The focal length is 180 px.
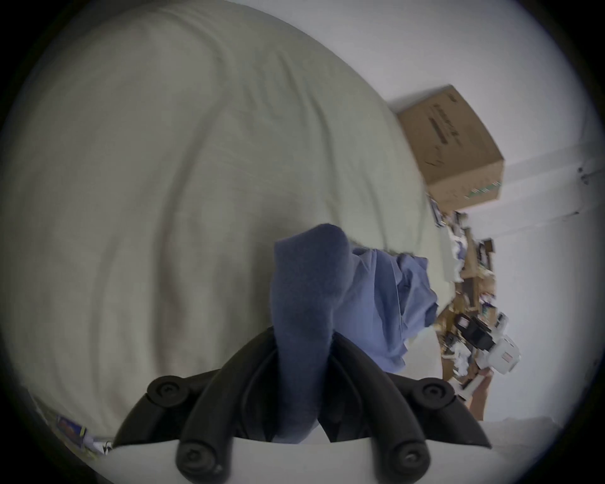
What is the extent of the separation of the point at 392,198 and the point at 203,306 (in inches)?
16.75

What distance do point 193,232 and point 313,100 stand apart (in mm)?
329

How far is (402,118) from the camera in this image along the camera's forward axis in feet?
2.889

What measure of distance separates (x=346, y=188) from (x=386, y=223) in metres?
0.128

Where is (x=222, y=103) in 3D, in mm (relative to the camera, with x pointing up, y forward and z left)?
(168, 159, 97)

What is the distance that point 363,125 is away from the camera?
0.398 meters

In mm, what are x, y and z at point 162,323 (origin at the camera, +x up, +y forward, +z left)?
(-62, 101, 107)

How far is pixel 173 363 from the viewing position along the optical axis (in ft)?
0.315

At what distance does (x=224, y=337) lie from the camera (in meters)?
0.128

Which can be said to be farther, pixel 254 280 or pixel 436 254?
pixel 436 254

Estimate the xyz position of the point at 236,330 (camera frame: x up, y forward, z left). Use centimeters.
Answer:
(-7.5, 13.5, 5.7)

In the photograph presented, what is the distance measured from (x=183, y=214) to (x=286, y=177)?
12.0cm

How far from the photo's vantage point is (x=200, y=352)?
4.42 inches

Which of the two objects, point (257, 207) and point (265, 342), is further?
point (257, 207)

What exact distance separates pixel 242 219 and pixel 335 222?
0.419 feet

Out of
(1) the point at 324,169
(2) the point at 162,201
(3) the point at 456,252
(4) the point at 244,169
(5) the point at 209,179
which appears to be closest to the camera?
(2) the point at 162,201

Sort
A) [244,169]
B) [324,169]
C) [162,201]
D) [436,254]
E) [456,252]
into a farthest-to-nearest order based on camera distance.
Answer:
[456,252], [436,254], [324,169], [244,169], [162,201]

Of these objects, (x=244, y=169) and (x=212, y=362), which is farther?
(x=244, y=169)

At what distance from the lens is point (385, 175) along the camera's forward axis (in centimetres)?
39.6

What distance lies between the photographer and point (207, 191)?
0.463 feet

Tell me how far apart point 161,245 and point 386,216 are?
37.2cm

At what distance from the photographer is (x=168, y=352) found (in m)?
0.097

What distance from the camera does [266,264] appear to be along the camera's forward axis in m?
0.165
